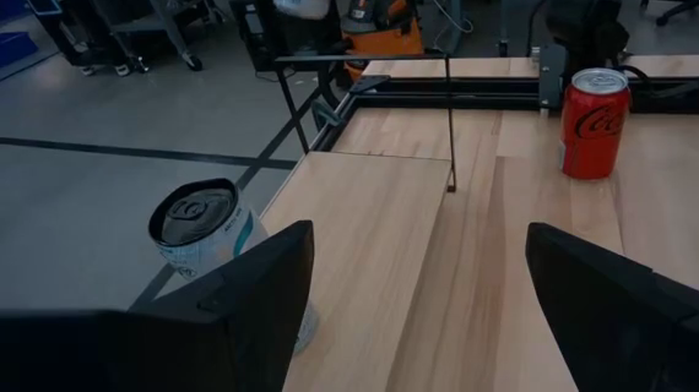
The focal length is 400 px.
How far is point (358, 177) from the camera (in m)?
0.484
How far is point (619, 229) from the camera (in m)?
0.420
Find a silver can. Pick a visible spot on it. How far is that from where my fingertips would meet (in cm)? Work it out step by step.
Where the fingertips would meet: pixel (431, 245), depth ≈ 11.0 cm
Silver can: pixel (201, 233), depth ≈ 22.4 cm
Forward = object depth − fingertip depth = 22.4 − 11.0 = 11.4 cm
Right of the fingertips ≈ -12.0 cm
Down from the fingertips ≈ 1.4 cm
Total distance = √(forward² + right² + down²) = √(11.4² + (-12.0)² + 1.4²) = 16.6 cm
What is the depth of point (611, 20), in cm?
50.1
